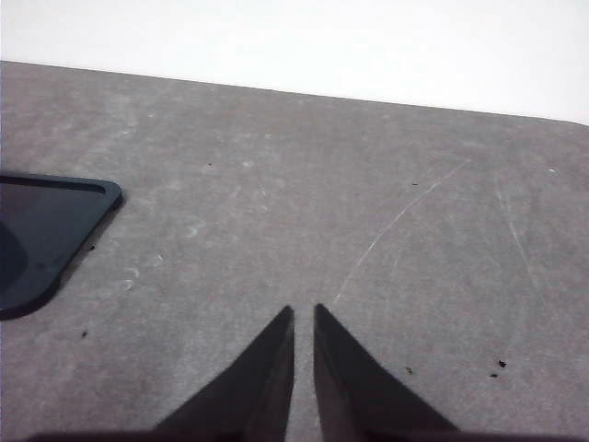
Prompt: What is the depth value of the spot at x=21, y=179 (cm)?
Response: 37.4 cm

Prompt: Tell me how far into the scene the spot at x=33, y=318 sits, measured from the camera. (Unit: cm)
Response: 25.5 cm

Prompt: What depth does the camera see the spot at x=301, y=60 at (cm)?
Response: 67.1 cm

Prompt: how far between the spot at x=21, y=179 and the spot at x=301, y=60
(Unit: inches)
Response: 17.6 in

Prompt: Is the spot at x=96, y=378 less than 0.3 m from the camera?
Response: yes

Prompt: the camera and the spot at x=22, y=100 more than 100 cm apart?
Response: no

